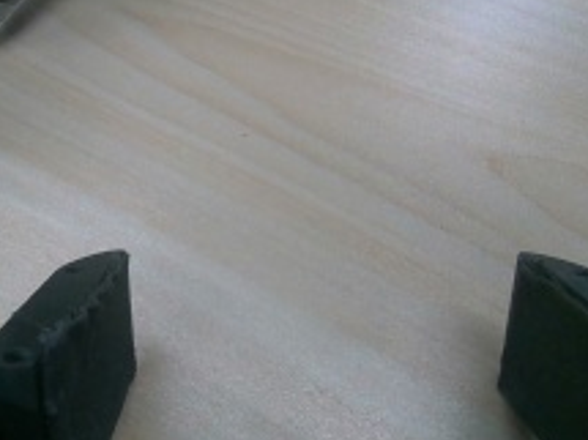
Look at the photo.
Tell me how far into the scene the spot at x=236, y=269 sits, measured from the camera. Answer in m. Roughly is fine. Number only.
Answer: 0.12
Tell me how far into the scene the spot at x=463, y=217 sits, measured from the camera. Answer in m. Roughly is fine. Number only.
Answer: 0.13
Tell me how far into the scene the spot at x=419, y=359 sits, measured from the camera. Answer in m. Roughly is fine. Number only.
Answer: 0.11
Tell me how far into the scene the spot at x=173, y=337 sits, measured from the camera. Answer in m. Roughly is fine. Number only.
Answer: 0.11
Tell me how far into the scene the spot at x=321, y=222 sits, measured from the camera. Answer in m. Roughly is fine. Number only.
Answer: 0.12
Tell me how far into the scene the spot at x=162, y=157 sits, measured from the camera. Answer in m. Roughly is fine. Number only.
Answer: 0.13
